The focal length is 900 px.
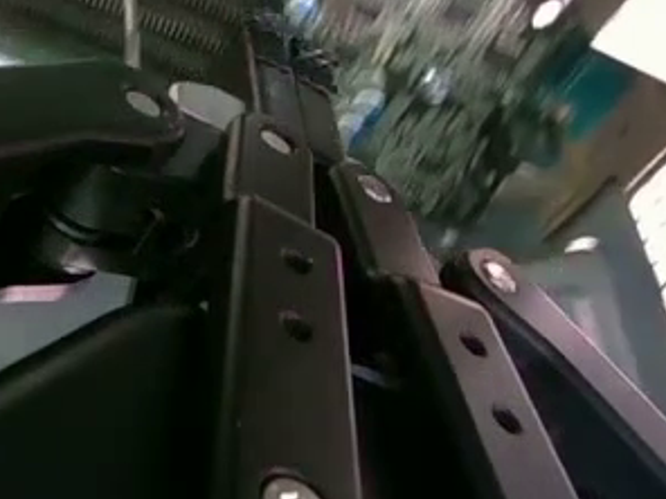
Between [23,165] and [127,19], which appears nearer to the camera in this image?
[23,165]

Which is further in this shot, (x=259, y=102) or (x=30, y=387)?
(x=259, y=102)

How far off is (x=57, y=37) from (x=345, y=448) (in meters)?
0.17

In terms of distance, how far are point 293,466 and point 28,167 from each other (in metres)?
0.05

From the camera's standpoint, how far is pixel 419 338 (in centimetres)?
9.5

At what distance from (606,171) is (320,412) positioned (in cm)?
15.1

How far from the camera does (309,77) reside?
14.6 cm

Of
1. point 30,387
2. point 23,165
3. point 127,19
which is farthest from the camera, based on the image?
point 127,19

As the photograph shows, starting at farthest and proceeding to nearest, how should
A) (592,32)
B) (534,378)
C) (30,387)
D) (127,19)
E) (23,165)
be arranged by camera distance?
(127,19) > (592,32) > (534,378) > (23,165) > (30,387)

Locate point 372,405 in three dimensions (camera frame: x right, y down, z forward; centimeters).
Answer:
(0.4, 1.5, 9.3)

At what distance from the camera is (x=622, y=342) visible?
18.8 centimetres

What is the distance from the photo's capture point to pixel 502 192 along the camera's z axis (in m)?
0.22

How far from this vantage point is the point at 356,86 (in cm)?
22.4

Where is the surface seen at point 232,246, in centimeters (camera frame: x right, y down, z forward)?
(-1.0, 0.0, 9.0)

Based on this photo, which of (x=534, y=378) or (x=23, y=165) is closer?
(x=23, y=165)

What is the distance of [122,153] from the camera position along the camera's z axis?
0.10 meters

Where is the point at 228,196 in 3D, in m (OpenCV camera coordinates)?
(-0.012, -0.006, 0.101)

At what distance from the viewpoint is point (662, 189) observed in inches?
7.64

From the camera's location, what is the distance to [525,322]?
4.54 inches

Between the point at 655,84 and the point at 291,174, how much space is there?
120mm

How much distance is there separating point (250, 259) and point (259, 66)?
2.34 inches

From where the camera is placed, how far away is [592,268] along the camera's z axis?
0.20 metres

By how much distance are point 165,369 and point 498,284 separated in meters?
0.05
